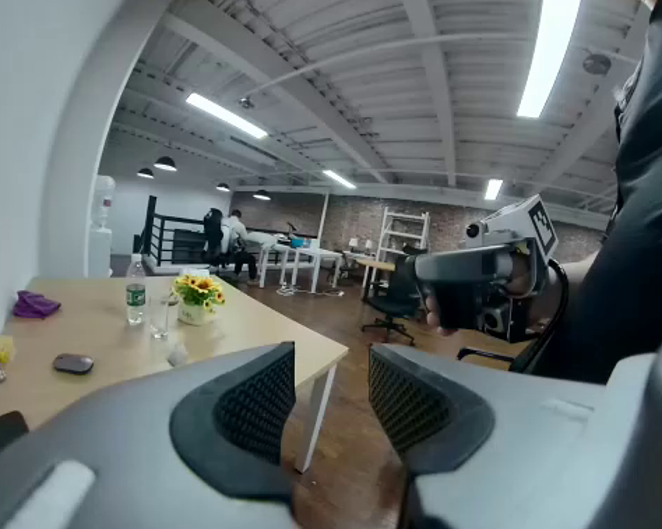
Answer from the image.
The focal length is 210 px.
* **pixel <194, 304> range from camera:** 64 cm.
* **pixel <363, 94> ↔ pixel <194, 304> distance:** 288 cm.
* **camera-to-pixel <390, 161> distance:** 413 cm.
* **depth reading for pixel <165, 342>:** 52 cm.
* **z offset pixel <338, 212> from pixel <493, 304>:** 524 cm.
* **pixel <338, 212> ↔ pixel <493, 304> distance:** 543 cm.
